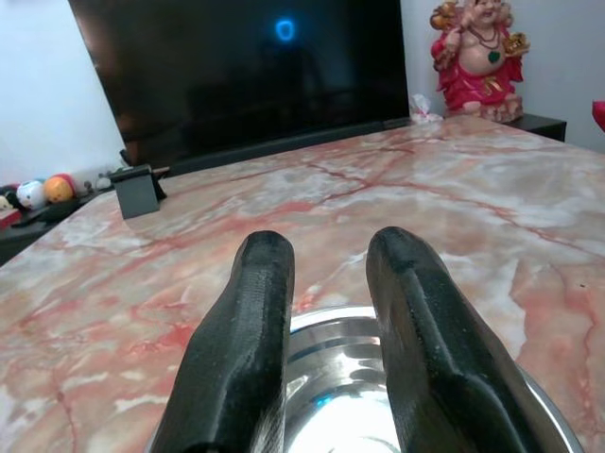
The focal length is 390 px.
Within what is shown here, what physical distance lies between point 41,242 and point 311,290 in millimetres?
554

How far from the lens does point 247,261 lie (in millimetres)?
80

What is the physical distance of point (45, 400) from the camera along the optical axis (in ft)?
0.960

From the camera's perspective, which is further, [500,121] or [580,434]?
[500,121]

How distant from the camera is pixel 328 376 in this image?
0.240 metres

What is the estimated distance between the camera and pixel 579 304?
271 mm

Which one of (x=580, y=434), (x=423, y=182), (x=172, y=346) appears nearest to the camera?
(x=580, y=434)

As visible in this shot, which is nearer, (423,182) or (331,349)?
(331,349)

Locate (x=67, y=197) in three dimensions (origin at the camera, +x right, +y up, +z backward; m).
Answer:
(-0.967, 0.114, -1.546)

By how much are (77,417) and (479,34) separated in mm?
1495

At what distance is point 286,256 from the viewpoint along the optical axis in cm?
9.0

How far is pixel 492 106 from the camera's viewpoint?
134.6 cm

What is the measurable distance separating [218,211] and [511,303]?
0.435 meters

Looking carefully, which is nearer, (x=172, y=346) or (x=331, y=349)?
(x=331, y=349)

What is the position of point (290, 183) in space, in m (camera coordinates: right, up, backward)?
(-0.026, 0.072, -0.656)

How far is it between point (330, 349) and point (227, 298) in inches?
7.46

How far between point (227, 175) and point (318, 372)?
0.621m

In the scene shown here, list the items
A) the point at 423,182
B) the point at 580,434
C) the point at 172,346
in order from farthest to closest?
the point at 423,182
the point at 172,346
the point at 580,434

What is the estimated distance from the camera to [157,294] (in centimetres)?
40.4

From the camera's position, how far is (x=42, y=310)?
0.426 metres

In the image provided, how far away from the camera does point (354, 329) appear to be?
0.250 m

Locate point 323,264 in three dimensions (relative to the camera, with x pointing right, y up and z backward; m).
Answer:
(0.018, -0.040, -0.390)

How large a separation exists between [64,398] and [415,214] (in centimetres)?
38.2
